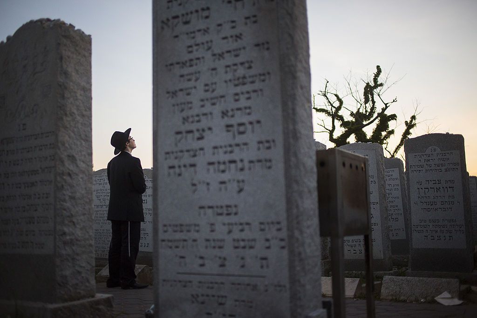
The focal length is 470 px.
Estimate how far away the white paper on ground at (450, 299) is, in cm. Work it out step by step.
Edges: (434, 298), (463, 302)
Physical size: about 35.7 cm
Apparent size = sqrt((463 - 434)^2 + (302 - 298)^2) = 29 px
Distance from the camera = focal length * physical size / apparent size = 470 * 35.7 / 29 = 578.6 cm
